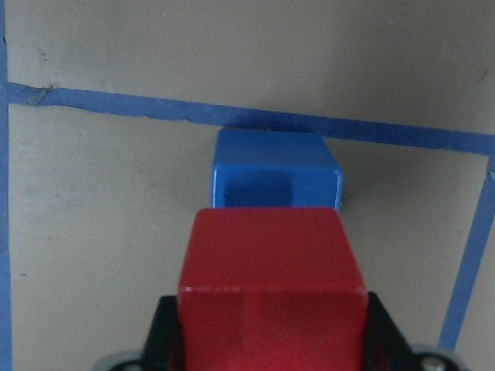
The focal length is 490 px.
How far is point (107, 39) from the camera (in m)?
0.219
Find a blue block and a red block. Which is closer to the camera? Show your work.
Blue block: at (276, 171), depth ≈ 18.4 cm
Red block: at (271, 298), depth ≈ 12.6 cm
Depths: 12.6 < 18.4
Answer: red block
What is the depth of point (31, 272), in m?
0.254
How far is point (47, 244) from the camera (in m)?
0.249
